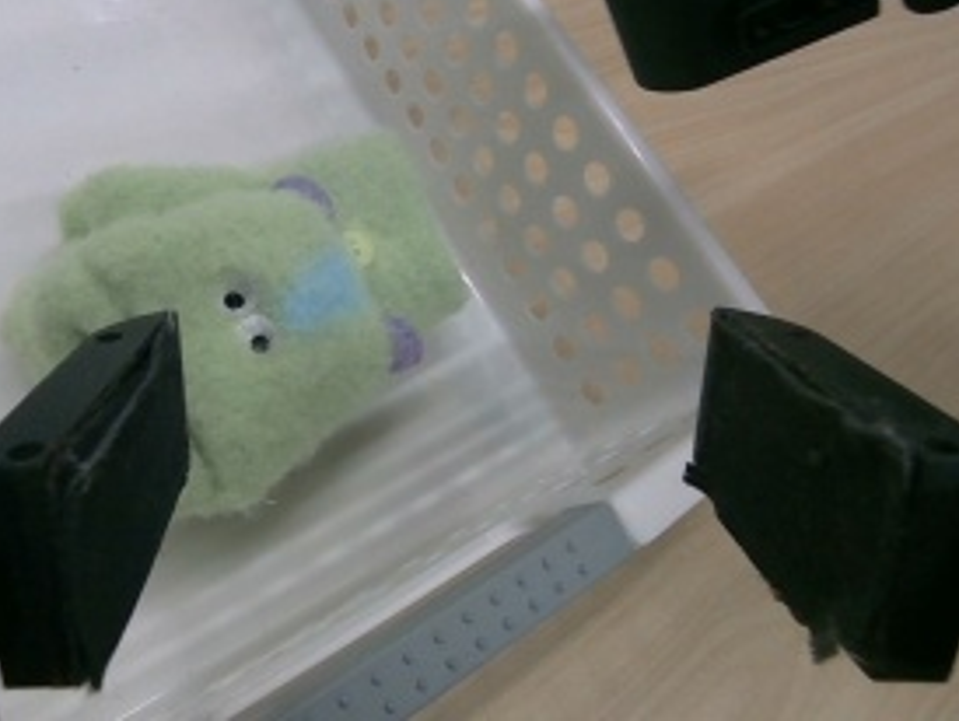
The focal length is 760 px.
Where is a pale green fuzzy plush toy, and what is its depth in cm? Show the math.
Position in the image: (295, 257)
Edge pixels: (136, 168), (352, 411)
Apparent span = sqrt((352 - 136)^2 + (411 - 168)^2) = 325 px
Actual span ≈ 8.0 cm
Depth = focal length * actual span / apparent span = 760 * 8.0 / 325 = 18.7 cm
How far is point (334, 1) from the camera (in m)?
0.27
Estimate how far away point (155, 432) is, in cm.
8.8
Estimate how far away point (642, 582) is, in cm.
22.7
